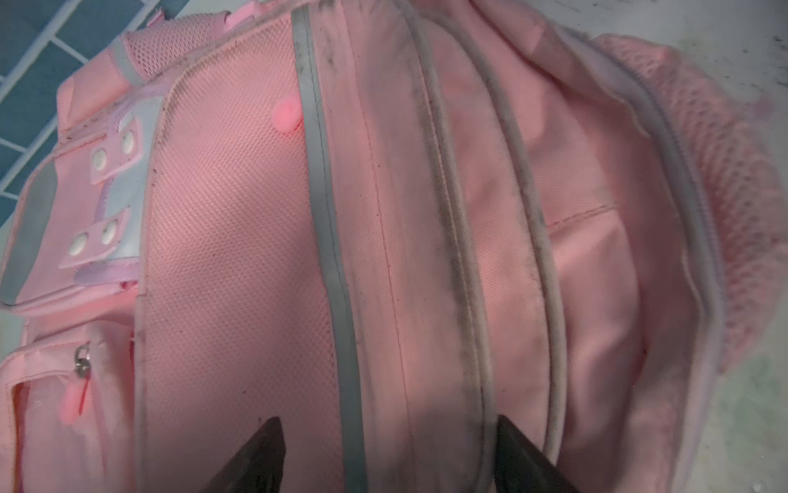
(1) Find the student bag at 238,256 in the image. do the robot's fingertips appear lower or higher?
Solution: lower
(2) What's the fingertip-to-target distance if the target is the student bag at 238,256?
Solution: 3in
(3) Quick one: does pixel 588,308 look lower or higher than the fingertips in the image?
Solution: higher
